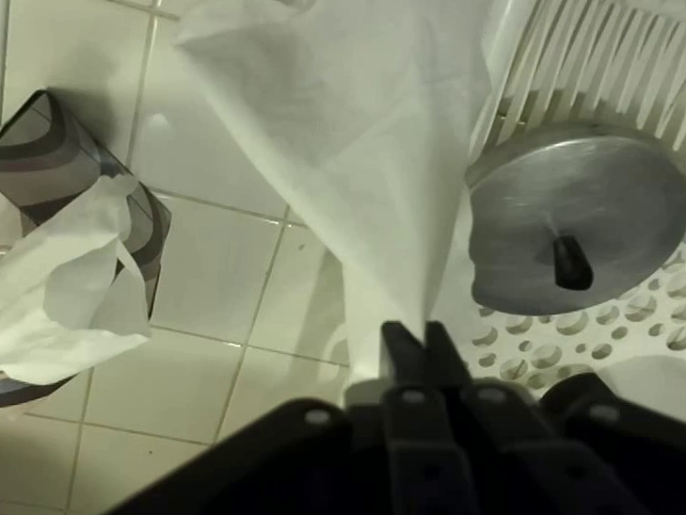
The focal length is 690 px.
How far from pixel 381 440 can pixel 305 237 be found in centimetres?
37.4

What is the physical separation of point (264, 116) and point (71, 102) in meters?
0.302

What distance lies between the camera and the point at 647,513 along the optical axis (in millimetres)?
91

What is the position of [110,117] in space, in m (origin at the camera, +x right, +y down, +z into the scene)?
(-0.149, -0.090, 0.436)

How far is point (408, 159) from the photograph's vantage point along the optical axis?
0.566 ft

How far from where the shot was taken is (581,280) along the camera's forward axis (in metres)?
0.432

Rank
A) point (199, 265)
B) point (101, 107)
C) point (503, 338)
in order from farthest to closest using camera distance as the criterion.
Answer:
point (503, 338)
point (199, 265)
point (101, 107)

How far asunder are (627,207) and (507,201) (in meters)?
0.071

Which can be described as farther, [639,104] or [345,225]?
[639,104]

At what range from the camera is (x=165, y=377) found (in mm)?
540

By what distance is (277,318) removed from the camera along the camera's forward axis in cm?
52.3

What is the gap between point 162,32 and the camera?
41.4cm

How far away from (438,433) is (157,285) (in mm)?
412

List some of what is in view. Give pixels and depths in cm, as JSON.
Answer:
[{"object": "counter", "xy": [215, 275], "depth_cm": 49.9}, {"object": "tissue", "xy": [378, 118], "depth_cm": 17.5}]

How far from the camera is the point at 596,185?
0.424 m

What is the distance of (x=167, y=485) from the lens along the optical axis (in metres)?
0.100

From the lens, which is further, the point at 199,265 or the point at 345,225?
the point at 199,265

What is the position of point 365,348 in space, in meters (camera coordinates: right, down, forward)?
(0.006, 0.024, 0.178)
